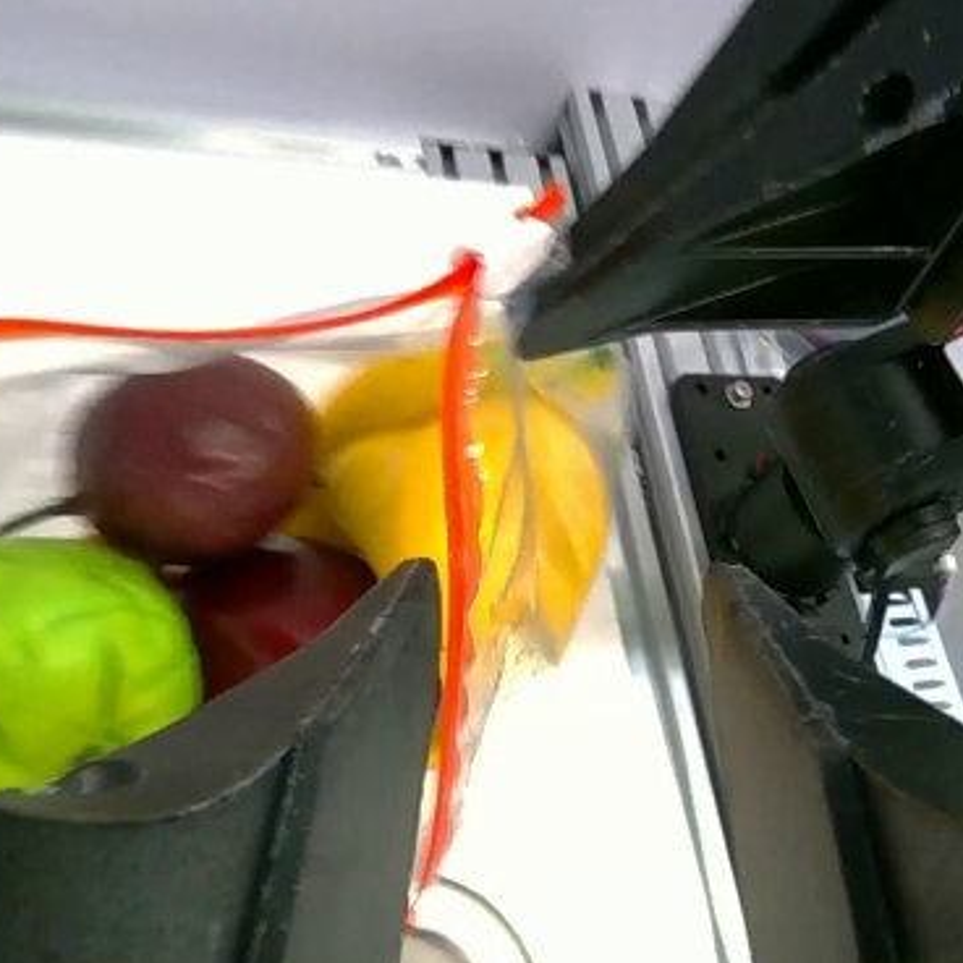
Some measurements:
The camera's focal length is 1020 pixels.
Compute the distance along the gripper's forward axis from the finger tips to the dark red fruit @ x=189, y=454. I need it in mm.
88 mm
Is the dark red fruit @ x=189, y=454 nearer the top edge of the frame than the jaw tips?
yes
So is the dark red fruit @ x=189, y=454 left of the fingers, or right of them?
left
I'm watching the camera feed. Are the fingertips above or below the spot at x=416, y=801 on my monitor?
above
